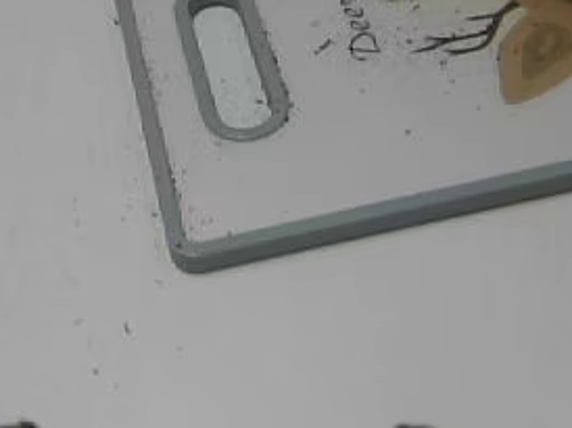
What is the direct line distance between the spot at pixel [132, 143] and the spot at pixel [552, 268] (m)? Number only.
0.188

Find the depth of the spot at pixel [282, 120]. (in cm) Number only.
45.7

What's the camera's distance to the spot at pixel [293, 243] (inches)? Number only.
16.5

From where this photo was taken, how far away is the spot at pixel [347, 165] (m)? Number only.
0.441

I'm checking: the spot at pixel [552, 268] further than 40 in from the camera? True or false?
false

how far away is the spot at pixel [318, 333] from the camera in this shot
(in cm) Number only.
39.8

